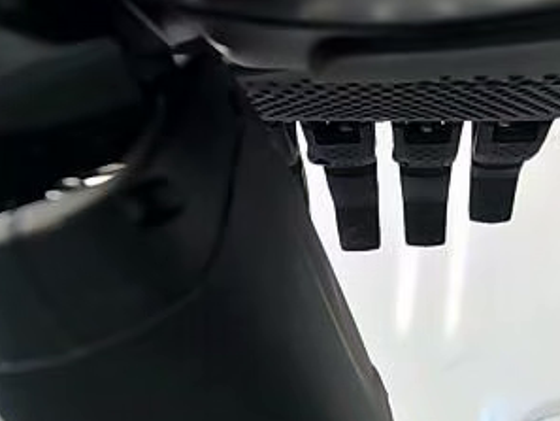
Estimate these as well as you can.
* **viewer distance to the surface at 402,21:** 64 mm.
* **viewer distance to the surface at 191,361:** 62 mm.
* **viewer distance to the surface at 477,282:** 416 mm.
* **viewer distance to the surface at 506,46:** 66 mm.
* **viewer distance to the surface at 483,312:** 411 mm.
